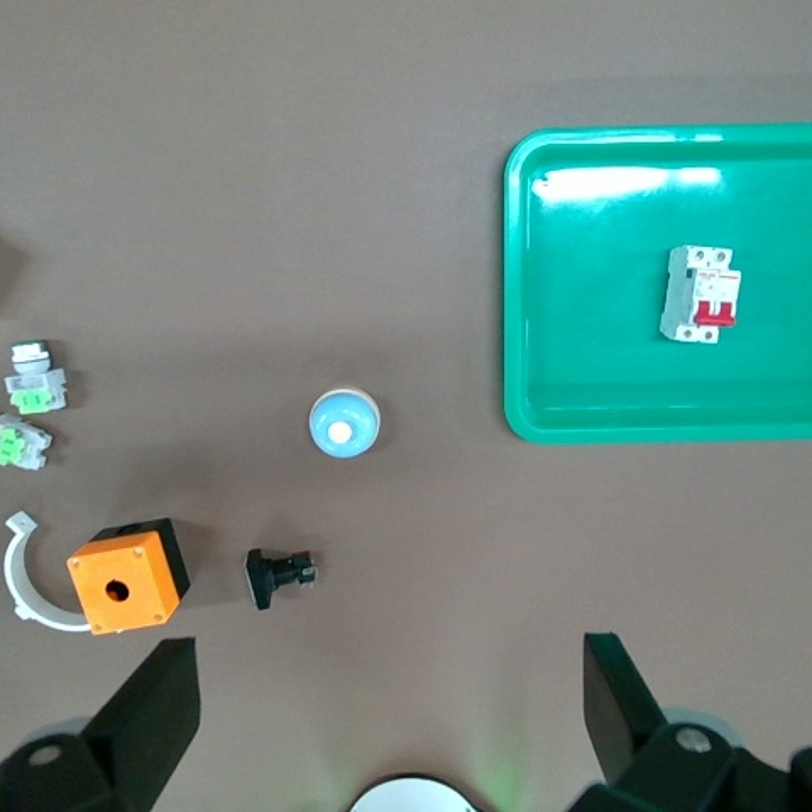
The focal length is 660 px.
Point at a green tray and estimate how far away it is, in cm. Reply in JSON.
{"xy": [807, 202], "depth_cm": 56.0}
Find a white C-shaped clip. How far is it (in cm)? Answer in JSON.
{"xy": [32, 608], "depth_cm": 63.7}
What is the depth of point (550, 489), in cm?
62.6
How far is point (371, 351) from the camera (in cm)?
59.5
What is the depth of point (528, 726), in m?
0.692
